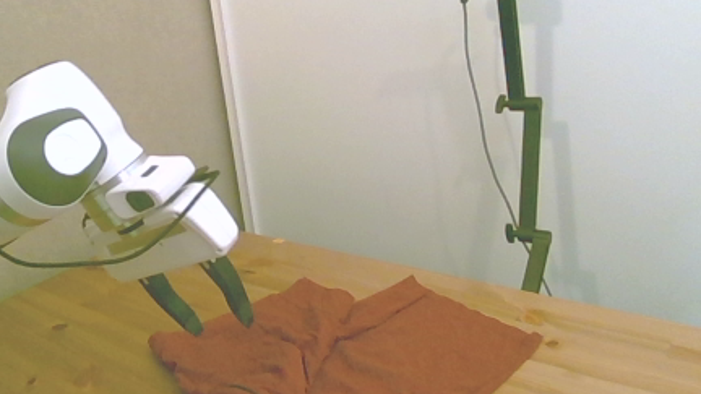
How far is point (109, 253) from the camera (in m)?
0.742
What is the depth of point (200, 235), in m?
0.646
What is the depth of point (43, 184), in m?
0.555
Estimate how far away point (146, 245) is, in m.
0.699
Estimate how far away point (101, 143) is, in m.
0.616
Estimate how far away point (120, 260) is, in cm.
73.8
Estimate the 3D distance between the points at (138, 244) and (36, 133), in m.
0.196
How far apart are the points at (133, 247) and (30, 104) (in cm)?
20.2
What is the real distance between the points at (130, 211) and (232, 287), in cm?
14.0
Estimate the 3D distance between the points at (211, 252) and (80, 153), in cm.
16.6
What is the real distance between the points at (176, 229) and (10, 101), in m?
0.205
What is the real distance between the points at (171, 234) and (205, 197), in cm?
5.9
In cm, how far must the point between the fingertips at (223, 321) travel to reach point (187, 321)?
4.5
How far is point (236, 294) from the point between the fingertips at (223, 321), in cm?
6.4
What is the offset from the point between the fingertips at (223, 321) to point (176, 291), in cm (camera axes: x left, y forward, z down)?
5.6, 1.5, -3.2
